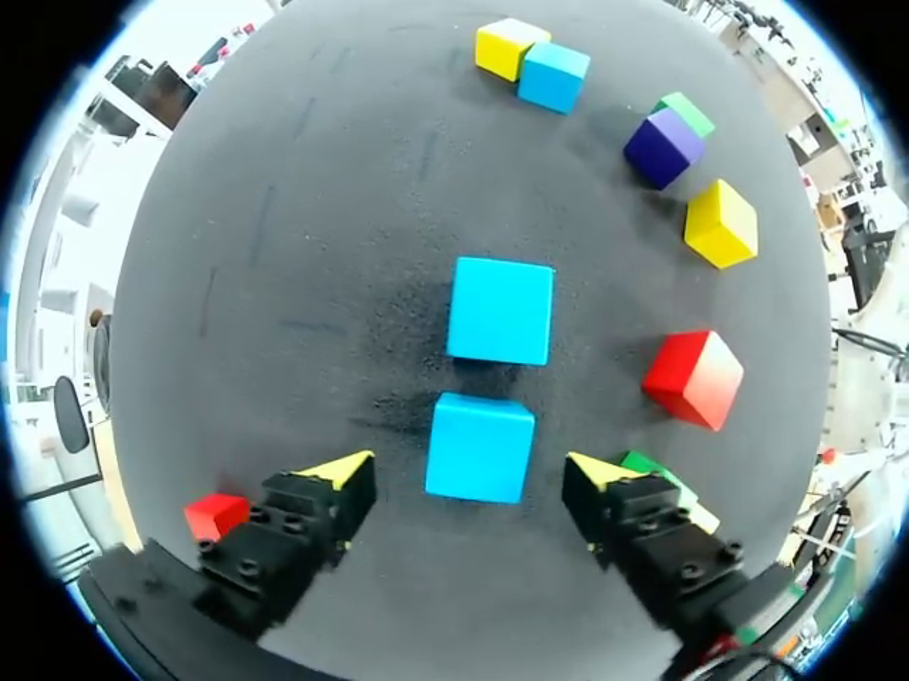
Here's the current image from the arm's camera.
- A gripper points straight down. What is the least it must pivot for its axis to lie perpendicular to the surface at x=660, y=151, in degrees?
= 86
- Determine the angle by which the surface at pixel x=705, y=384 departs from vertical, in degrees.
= 89
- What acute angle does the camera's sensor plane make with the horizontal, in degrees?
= 4
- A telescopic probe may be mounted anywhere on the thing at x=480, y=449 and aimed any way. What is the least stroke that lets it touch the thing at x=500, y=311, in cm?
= 1.3
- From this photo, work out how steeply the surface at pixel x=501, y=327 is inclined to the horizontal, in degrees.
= 0
